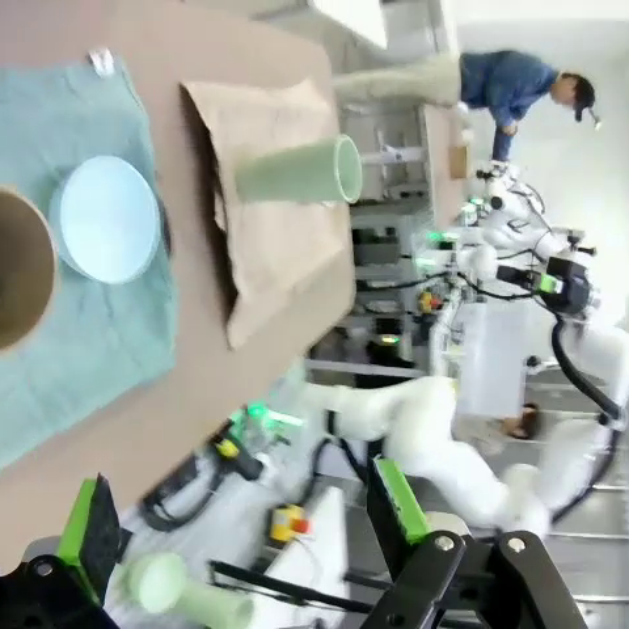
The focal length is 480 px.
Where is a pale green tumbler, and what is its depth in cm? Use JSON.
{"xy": [320, 171], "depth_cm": 57.3}
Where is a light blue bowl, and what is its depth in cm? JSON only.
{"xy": [104, 222], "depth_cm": 39.6}
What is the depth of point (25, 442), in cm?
36.6
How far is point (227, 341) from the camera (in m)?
0.673
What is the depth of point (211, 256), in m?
0.624
